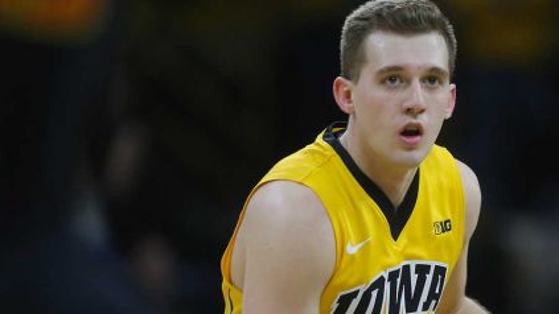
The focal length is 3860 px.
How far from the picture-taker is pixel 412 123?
34.8 ft

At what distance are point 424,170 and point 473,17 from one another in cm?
1423

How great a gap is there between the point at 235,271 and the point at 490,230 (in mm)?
11040

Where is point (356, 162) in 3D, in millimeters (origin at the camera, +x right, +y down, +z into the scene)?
(213, 16, 10710)

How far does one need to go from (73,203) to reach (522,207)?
19875 millimetres

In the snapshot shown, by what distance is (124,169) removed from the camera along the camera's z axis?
1937 cm

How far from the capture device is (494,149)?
25147 mm

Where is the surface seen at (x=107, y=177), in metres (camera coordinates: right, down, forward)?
(-0.81, 0.10, 18.14)

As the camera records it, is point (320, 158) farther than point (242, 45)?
No

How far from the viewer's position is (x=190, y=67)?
2996 centimetres

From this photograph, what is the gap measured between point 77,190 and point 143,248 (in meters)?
12.6

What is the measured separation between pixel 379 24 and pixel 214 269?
10.4 meters

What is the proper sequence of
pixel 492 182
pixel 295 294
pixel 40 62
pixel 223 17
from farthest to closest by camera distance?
pixel 223 17
pixel 492 182
pixel 295 294
pixel 40 62

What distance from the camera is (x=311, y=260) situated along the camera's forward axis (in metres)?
10.1

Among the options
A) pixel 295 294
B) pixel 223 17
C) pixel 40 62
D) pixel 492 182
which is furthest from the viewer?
pixel 223 17

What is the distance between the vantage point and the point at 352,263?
1037cm

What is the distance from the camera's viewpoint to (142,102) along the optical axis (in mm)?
29324

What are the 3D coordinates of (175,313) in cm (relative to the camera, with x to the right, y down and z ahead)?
(-52, 79, 1940)

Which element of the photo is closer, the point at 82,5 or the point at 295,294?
the point at 82,5

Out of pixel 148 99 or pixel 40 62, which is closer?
pixel 40 62

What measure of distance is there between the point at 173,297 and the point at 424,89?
361 inches

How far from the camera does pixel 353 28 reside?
10.9m

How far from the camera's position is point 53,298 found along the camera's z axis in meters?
5.95
